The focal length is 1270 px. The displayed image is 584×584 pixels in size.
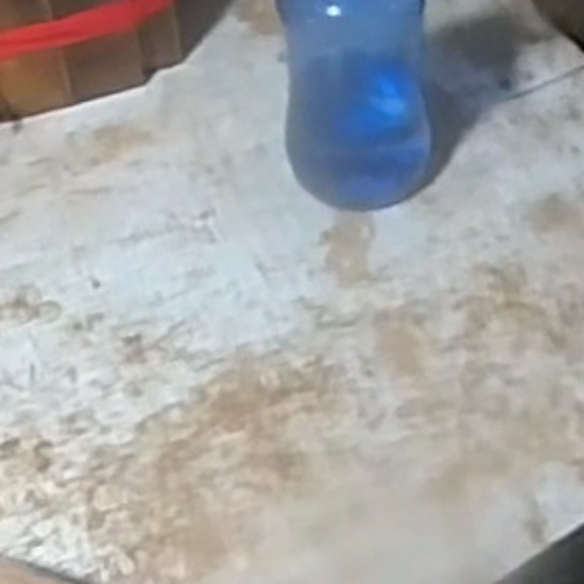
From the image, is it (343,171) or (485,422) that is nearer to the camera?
(485,422)

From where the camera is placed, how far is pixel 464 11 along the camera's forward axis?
44.10 inches

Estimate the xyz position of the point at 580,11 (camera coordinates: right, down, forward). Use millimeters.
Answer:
(511, -498, 2263)

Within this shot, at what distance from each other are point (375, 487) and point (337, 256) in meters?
0.198

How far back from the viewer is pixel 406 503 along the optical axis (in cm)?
82.3

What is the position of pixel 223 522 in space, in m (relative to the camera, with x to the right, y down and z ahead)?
(-0.044, 0.147, 0.828)

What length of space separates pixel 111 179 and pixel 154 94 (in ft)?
0.358

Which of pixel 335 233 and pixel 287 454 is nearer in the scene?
pixel 287 454

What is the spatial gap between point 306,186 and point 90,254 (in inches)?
6.96

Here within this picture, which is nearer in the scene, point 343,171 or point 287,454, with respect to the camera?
point 287,454

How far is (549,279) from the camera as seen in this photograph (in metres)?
0.923

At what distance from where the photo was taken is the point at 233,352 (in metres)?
0.913

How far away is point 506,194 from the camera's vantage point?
0.979 meters

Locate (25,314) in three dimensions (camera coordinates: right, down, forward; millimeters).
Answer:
(-198, 17, 942)

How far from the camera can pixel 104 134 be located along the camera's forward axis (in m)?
1.069

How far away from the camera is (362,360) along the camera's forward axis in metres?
0.894

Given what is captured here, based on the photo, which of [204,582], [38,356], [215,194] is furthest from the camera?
[215,194]

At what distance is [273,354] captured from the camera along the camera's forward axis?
2.976 ft

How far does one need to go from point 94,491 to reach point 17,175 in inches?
12.36

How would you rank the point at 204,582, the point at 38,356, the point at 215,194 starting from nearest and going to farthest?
the point at 204,582 → the point at 38,356 → the point at 215,194

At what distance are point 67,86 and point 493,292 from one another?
403 mm

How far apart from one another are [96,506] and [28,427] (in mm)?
83

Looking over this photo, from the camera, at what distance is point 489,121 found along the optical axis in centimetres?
104.4
